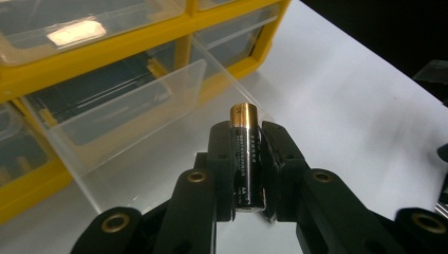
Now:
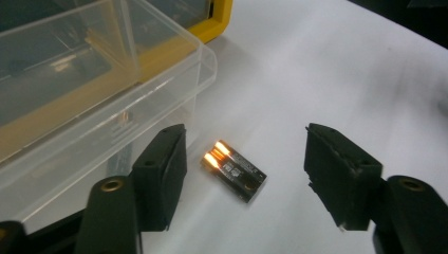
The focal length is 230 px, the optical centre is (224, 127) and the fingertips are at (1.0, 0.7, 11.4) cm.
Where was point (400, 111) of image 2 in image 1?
[396, 156]
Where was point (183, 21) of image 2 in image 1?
[227, 58]
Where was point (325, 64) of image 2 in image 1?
[339, 105]
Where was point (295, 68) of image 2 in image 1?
[314, 107]
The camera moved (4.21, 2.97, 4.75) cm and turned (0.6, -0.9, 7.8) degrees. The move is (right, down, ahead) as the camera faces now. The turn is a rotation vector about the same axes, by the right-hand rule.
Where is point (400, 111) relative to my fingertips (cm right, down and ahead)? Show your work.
Match in image 1: (396, 156)
Lens distortion: small
Without the rotation = (396, 156) rotated by (-0.6, 0.9, -7.8) degrees = (404, 135)
Parallax in y = 135 − 111 = 24 px
Pixels from centre = 135 − 127 = 8 px
Depth = (focal length × move down − pixels from centre × move ahead) ÷ parallax = (230 × 2.97 − 8 × 4.75) ÷ 24 = (683.1 − 38) ÷ 24 = 645.1 ÷ 24 = 26.9 cm
Right of the camera ≈ 20.9 cm
Down from the camera ≈ -1.8 cm
Offset = (right, down, depth) − fingertips = (20.9, -1.8, 26.9) − (1.0, 0.7, 11.4) = (19.9, -2.5, 15.5) cm
Would closing now pinch that exact spot? no
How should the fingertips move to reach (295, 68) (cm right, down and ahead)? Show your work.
Match in image 1: (314, 107)
Lens distortion: small
Without the rotation = (314, 107) rotated by (-0.6, 0.9, -7.8) degrees = (315, 97)
Parallax in y = 97 − 68 = 29 px
Pixels from centre = 97 − 127 = -30 px
Depth = (focal length × move down − pixels from centre × move ahead) ÷ parallax = (230 × 2.97 − (-30) × 4.75) ÷ 29 = (683.1 − (-142.5)) ÷ 29 = 825.6 ÷ 29 = 28.5 cm
Right of the camera = (x − centre x) × depth ÷ focal length = (295 − 224) × 28.5 ÷ 230 = 8.8 cm
Down from the camera = (y − centre y) × depth ÷ focal length = (68 − 127) × 28.5 ÷ 230 = -7.3 cm
Offset = (right, down, depth) − fingertips = (8.8, -7.3, 28.5) − (1.0, 0.7, 11.4) = (7.8, -8.0, 17.1) cm
Would closing now pinch that exact spot? no
